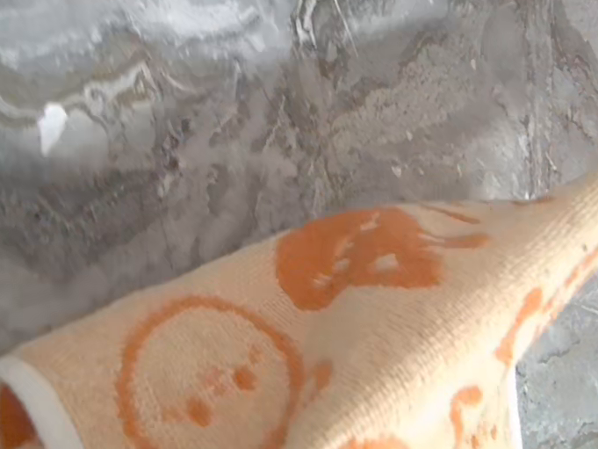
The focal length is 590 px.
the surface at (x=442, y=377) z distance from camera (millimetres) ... 148
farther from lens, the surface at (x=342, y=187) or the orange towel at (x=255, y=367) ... surface at (x=342, y=187)
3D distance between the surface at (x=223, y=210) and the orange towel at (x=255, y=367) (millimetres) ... 63
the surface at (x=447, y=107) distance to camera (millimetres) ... 298
